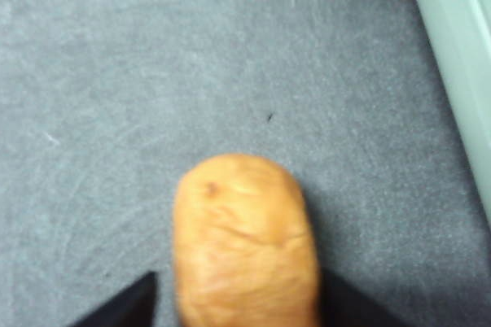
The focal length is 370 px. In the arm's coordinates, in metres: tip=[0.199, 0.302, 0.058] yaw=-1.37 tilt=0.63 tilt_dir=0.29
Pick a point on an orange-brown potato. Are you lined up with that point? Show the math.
Orange-brown potato: at (247, 270)
Spot straight below the gripper: (239, 282)
Error right in the image: about 0.004 m
Error up in the image: about 0.002 m
Image right, in the arm's axes = (cos(yaw), sin(yaw)) = (cos(-1.37), sin(-1.37)) = (0.199, -0.980)
Image up, in the arm's axes = (-sin(yaw), cos(yaw)) = (0.980, 0.199)
Move = error right * image right + error up * image up = 0.004 * (0.199, -0.980) + 0.002 * (0.980, 0.199) = (0.003, -0.004) m
Target = tip + move = (0.199, 0.302) + (0.003, -0.004) = (0.202, 0.298) m
Length of the move = sqrt(0.003^2 + (-0.004)^2) = 0.005 m
Lined up (within 0.02 m)? 0.005 < 0.02, so yes
